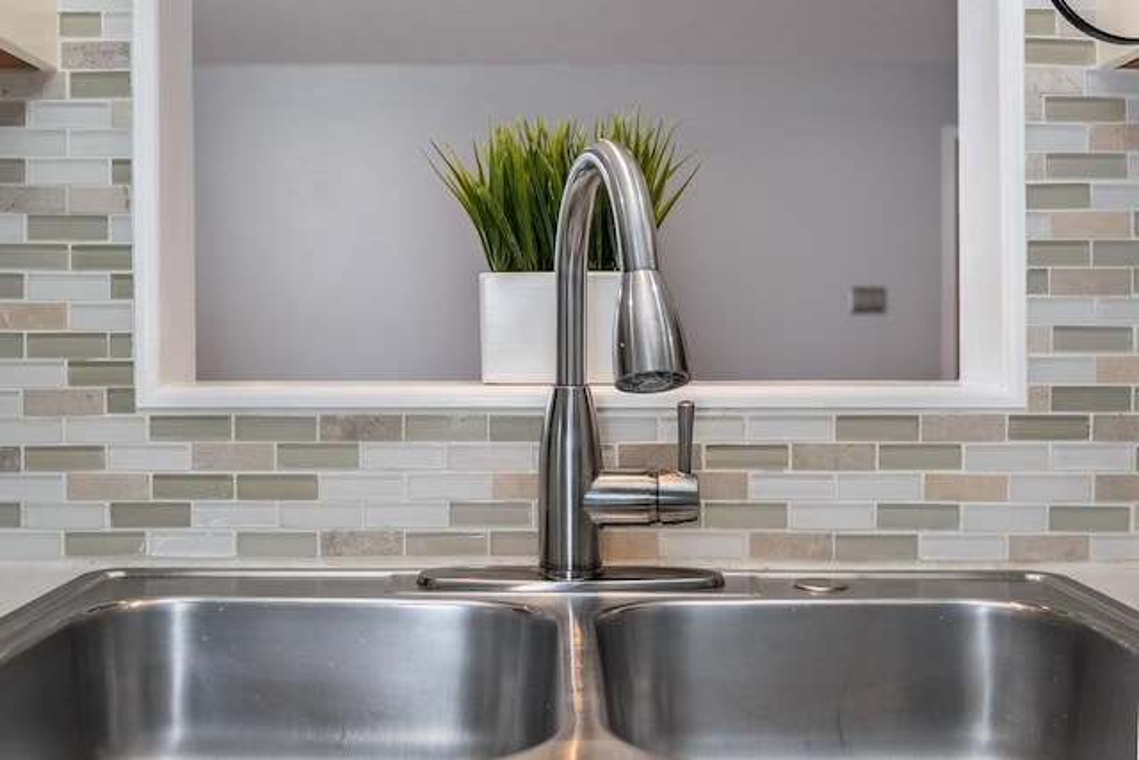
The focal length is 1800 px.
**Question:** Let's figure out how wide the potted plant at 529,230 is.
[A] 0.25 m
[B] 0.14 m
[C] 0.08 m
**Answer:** [A]

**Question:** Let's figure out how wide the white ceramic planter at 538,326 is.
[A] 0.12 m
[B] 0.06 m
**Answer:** [A]

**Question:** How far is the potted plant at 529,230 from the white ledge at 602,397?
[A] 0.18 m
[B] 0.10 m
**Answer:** [A]

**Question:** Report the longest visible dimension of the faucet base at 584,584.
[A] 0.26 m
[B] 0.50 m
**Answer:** [A]

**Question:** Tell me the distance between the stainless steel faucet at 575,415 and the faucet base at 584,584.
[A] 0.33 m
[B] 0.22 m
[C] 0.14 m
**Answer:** [C]

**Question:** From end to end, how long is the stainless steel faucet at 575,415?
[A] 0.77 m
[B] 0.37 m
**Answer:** [B]

